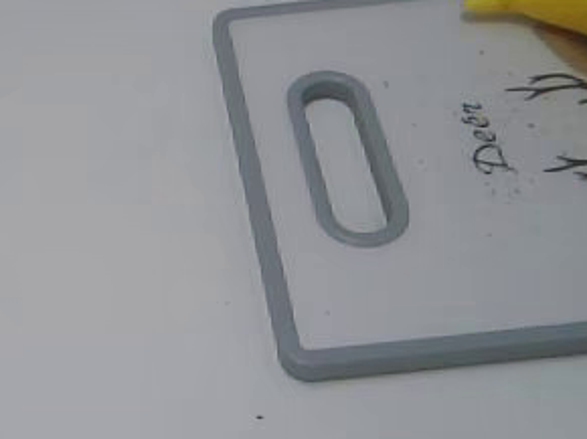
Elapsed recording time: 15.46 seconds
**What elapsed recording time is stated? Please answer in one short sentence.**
The stated elapsed recording time is 15.46 seconds.

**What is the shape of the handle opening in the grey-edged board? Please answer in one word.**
Oval

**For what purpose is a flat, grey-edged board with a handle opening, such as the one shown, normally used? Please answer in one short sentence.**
It is normally used as a surface for cutting food.

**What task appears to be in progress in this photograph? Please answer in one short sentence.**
The task is not certain, but it seems to involve a yellow object at the grey-edged board.

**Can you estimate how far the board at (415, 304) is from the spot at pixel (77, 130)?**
Best guess: 188 mm.

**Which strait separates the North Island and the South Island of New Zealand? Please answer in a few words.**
The Cook Strait

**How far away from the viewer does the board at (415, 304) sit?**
I'd say 416 mm.

